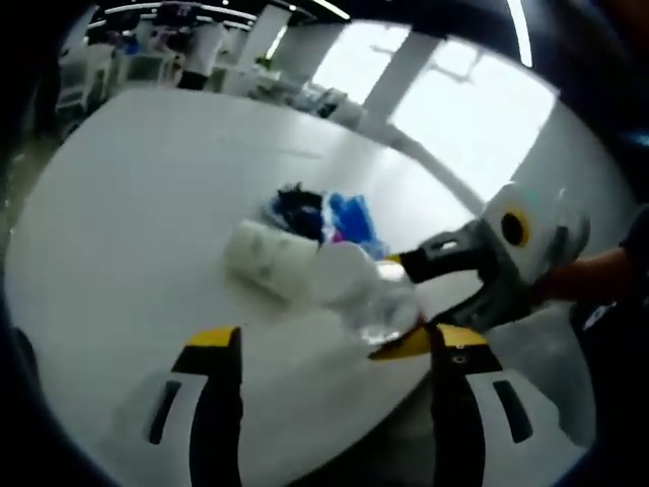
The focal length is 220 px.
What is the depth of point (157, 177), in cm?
24.5
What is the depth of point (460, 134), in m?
1.95
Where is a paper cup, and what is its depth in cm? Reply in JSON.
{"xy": [274, 258], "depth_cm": 19.6}
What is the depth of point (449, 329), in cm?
10.0
